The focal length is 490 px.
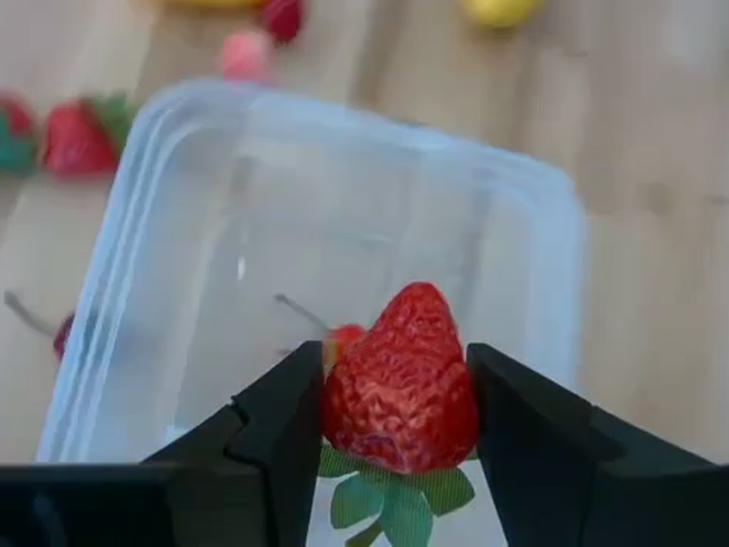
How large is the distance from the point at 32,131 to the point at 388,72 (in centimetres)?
17.8

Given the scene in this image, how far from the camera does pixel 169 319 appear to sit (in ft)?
0.740

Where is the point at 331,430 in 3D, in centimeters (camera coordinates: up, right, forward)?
(-2.9, -0.6, 8.9)

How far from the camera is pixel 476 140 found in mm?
272

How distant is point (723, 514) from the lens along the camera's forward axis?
4.1cm

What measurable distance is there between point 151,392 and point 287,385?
0.164m

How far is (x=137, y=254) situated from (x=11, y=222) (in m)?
0.059

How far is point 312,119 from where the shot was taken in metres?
0.257

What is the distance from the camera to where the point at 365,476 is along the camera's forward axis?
3.66 inches

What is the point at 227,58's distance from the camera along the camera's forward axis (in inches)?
10.02

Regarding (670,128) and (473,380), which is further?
(670,128)

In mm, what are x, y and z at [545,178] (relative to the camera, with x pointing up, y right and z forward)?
(53, 100, 276)

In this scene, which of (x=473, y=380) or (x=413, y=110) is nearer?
(x=473, y=380)

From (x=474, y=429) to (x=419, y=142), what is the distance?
20.3cm

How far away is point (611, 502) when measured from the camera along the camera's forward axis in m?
0.055

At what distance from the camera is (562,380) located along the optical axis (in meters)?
0.254
